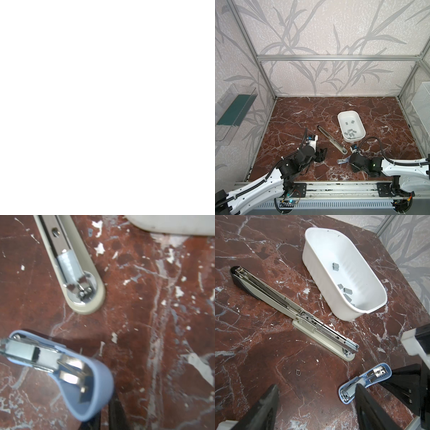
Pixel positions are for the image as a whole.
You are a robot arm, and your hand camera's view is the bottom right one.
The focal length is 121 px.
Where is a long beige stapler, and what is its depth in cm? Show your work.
Pixel: (290, 311)
Endpoints: (230, 271), (355, 355)
Span in the image = sqrt((355 - 230)^2 + (355 - 271)^2) = 151 px
True span: about 27.8 cm
Depth = focal length * true span / span in the image = 121 * 27.8 / 151 = 22.3 cm
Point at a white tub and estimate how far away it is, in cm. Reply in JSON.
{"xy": [322, 276], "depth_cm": 28.0}
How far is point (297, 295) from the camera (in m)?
0.284
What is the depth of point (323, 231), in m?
0.328
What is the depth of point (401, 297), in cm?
49.7
